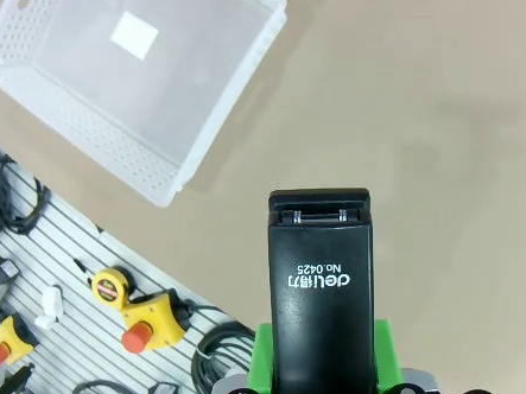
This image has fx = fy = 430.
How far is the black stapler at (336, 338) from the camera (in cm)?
11.1
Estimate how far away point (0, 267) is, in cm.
63.3
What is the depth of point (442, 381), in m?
0.484
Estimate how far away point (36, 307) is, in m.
0.694
